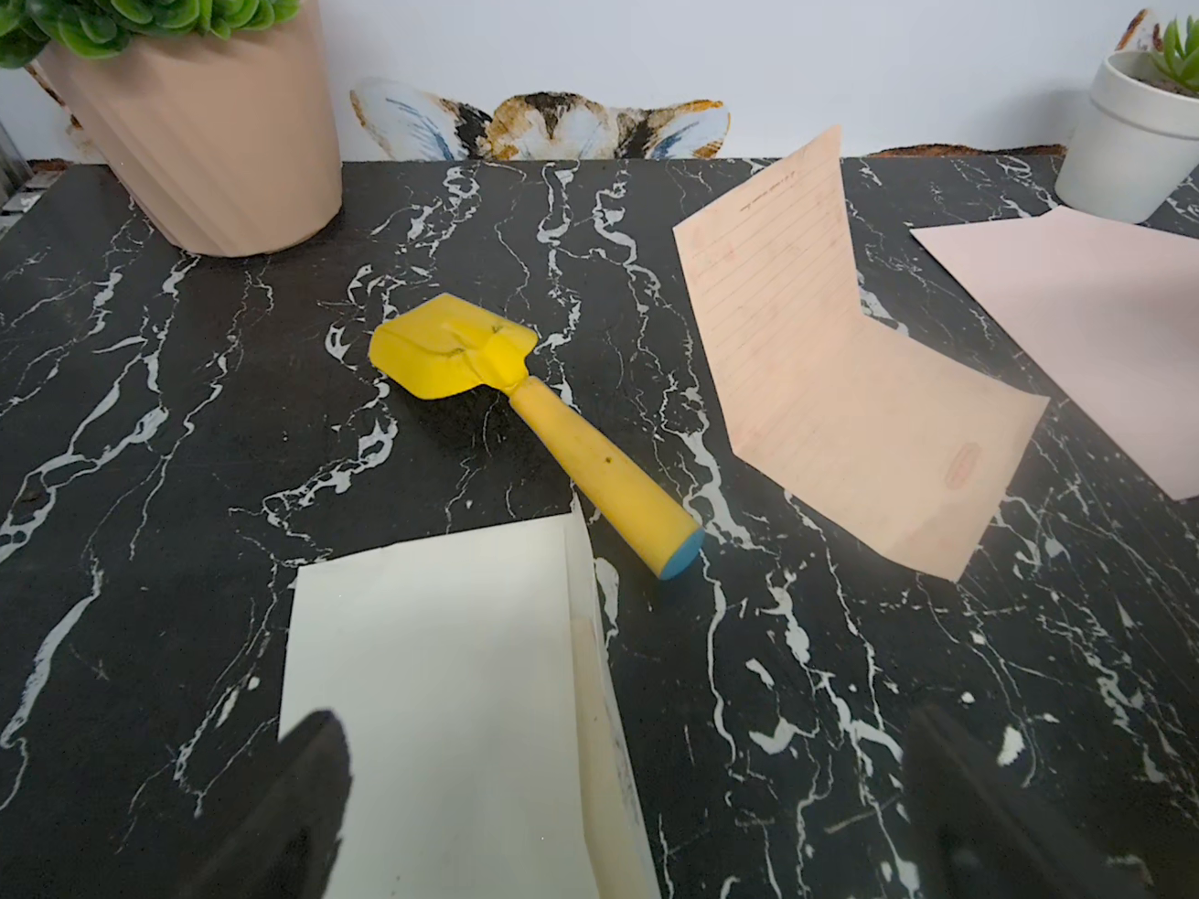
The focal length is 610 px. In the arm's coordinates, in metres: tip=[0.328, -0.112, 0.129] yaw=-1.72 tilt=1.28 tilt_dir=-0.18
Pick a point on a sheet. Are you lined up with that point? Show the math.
Sheet: pixel (1155, 319)
Spot straight below the gripper: (596, 897)
Error right in the image ≈ 0.327 m
Error up in the image ≈ 0.260 m
Image right, in the arm's axes = (cos(yaw), sin(yaw)) = (cos(-1.72), sin(-1.72)) = (-0.149, -0.989)
Image up, in the arm's axes = (-sin(yaw), cos(yaw)) = (0.989, -0.149)
Move = error right × image right + error up × image up = 0.327 × (-0.149, -0.989) + 0.260 × (0.989, -0.149) = (0.208, -0.362) m
Goal = tip + move = (0.328, -0.112) + (0.208, -0.362) = (0.536, -0.474) m
Length of the move = √(0.208² + (-0.362)²) = 0.418 m
Lined up (within 0.02 m)? 0.418 ≥ 0.02, so no
